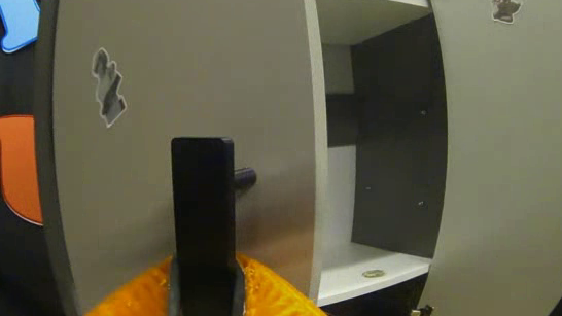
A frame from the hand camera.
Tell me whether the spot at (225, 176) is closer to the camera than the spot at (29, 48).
yes

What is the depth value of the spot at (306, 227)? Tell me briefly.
Looks like 145 mm.

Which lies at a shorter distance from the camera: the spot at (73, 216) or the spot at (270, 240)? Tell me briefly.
Looks like the spot at (270, 240).

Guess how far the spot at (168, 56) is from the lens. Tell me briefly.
164 mm, roughly.

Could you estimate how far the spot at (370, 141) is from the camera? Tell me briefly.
Roughly 607 mm.

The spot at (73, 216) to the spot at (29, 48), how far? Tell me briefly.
About 587 mm apart.

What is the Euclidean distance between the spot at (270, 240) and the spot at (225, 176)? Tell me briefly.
Somewhere around 54 mm.

